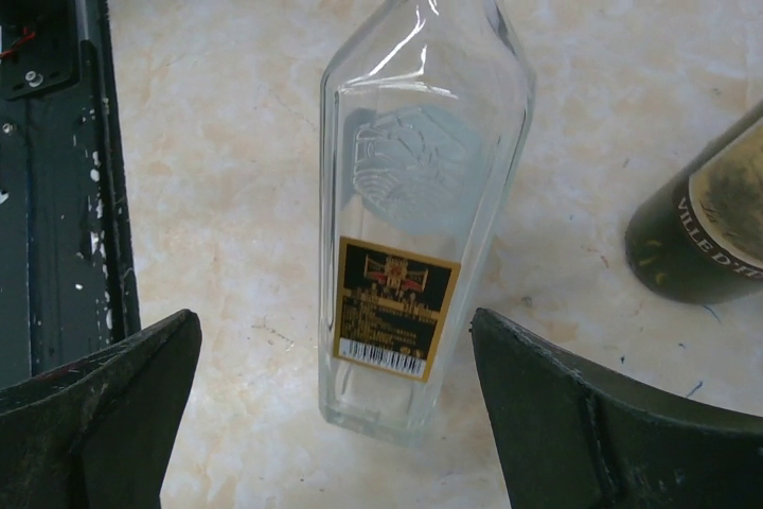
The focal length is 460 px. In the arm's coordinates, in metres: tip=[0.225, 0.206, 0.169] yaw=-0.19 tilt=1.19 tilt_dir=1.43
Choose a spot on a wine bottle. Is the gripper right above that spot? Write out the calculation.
Wine bottle: at (427, 76)
Where the gripper would land: (352, 341)
Offset right in the image ≈ 0.032 m
Offset up in the image ≈ 0.063 m
Image right, in the arm's axes = (cos(yaw), sin(yaw)) = (cos(-0.19), sin(-0.19)) = (0.982, -0.189)
Image up, in the arm's axes = (-sin(yaw), cos(yaw)) = (0.189, 0.982)
Move = offset right × image right + offset up × image up = 0.032 × (0.982, -0.189) + 0.063 × (0.189, 0.982) = (0.043, 0.056) m
Target = tip + move = (0.225, 0.206) + (0.043, 0.056) = (0.268, 0.262) m
Distance to move = √(0.043² + 0.056²) = 0.071 m
Lined up (within 0.02 m)? 0.071 ≥ 0.02, so no
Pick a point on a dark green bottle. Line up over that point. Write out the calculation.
Dark green bottle: at (711, 235)
Where the gripper would land: (352, 341)
Offset right in the image ≈ 0.163 m
Offset up in the image ≈ 0.047 m
Image right, in the arm's axes = (cos(yaw), sin(yaw)) = (cos(-0.19), sin(-0.19)) = (0.982, -0.189)
Image up, in the arm's axes = (-sin(yaw), cos(yaw)) = (0.189, 0.982)
Move = offset right × image right + offset up × image up = 0.163 × (0.982, -0.189) + 0.047 × (0.189, 0.982) = (0.169, 0.015) m
Target = tip + move = (0.225, 0.206) + (0.169, 0.015) = (0.394, 0.221) m
Distance to move = √(0.169² + 0.015²) = 0.170 m
Lined up before moving (within 0.02 m)? 0.170 ≥ 0.02, so no
